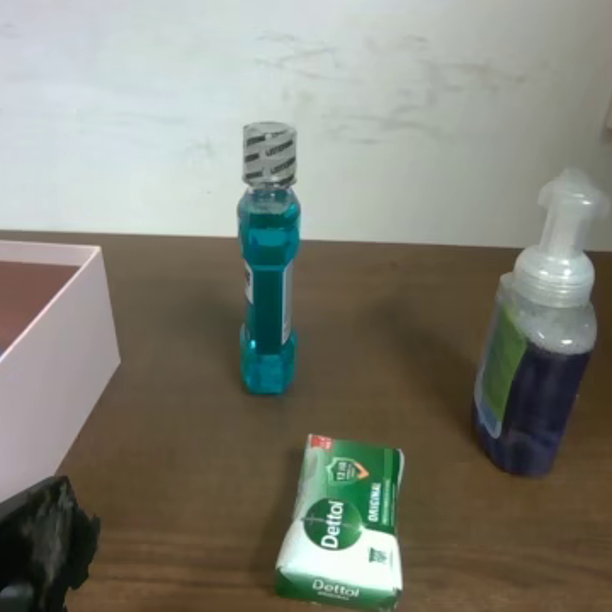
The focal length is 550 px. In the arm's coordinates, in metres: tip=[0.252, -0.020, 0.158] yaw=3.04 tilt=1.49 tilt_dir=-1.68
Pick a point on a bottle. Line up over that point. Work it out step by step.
Bottle: at (543, 332)
Where the gripper would land: below the picture
Offset right in the picture ≈ 0.111 m
Offset up in the picture ≈ 0.185 m
Picture right, in the arm's axes = (cos(yaw), sin(yaw)) = (cos(3.04), sin(3.04)) = (-0.995, 0.101)
Picture up, in the arm's axes = (-sin(yaw), cos(yaw)) = (-0.101, -0.995)
Move = offset right * picture right + offset up * picture up = 0.111 * (-0.995, 0.101) + 0.185 * (-0.101, -0.995) = (-0.129, -0.173) m
New position = tip + move = (0.252, -0.020) + (-0.129, -0.173) = (0.123, -0.193) m
Length of the move = sqrt((-0.129)^2 + (-0.173)^2) = 0.216 m
Lined up already (within 0.02 m)? 0.216 >= 0.02, so no
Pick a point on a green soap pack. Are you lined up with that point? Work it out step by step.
Green soap pack: at (339, 561)
Where the gripper would land: below the picture
Offset right in the picture ≈ 0.007 m
Offset up in the picture ≈ 0.091 m
Picture right, in the arm's axes = (cos(yaw), sin(yaw)) = (cos(3.04), sin(3.04)) = (-0.995, 0.101)
Picture up, in the arm's axes = (-sin(yaw), cos(yaw)) = (-0.101, -0.995)
Move = offset right * picture right + offset up * picture up = 0.007 * (-0.995, 0.101) + 0.091 * (-0.101, -0.995) = (-0.016, -0.090) m
New position = tip + move = (0.252, -0.020) + (-0.016, -0.090) = (0.236, -0.110) m
Length of the move = sqrt((-0.016)^2 + (-0.090)^2) = 0.091 m
Lined up (within 0.02 m)? 0.091 >= 0.02, so no
